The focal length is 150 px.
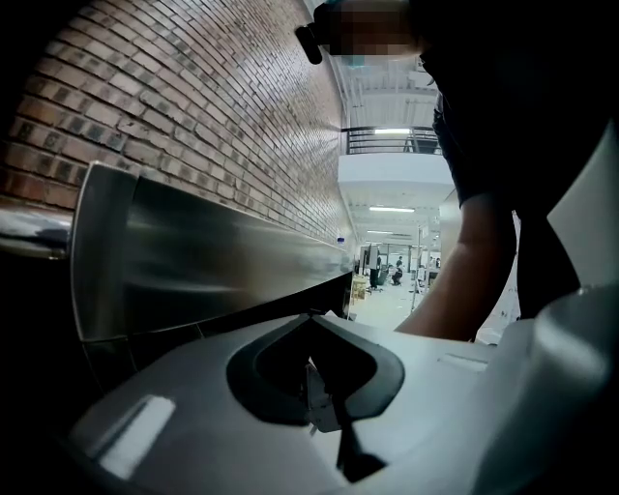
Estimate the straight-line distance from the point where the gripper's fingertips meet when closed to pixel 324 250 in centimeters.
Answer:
16.5

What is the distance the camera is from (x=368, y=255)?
488.0 centimetres

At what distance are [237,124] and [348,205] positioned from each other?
11.419ft

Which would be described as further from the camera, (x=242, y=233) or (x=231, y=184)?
(x=231, y=184)

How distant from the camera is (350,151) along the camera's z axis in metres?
2.699

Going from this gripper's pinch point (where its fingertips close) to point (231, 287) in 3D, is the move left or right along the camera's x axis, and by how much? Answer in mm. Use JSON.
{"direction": "left", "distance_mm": 61}

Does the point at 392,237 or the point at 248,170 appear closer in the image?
the point at 248,170

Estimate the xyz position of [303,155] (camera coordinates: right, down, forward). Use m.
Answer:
(-0.039, -0.817, 1.191)

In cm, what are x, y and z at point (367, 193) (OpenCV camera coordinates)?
(126.0, -110.2, 287.5)

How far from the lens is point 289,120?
918 millimetres

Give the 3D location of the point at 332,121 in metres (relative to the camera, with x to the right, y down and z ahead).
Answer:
(0.418, -2.112, 2.015)

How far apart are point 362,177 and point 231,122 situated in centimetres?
236.9

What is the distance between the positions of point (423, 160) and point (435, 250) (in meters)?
1.665

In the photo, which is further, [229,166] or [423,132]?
[423,132]

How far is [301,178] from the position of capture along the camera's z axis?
120.1cm

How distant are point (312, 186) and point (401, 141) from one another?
8.561 ft

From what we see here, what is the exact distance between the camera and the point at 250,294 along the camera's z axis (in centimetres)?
11.1

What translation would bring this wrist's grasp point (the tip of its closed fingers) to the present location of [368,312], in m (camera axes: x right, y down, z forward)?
(1.329, 1.434, 2.822)

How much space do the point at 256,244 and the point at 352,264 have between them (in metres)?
0.563

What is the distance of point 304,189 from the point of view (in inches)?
50.16

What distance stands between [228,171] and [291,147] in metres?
0.664

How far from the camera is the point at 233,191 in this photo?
59.3 cm

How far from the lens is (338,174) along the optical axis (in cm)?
252.4

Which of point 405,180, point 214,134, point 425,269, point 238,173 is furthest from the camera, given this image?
point 425,269

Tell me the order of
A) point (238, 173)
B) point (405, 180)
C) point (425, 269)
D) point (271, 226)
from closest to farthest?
1. point (271, 226)
2. point (238, 173)
3. point (405, 180)
4. point (425, 269)

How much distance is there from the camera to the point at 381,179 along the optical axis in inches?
88.10

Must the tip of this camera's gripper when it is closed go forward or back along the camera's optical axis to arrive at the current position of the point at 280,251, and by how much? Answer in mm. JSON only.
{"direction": "forward", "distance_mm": 35}
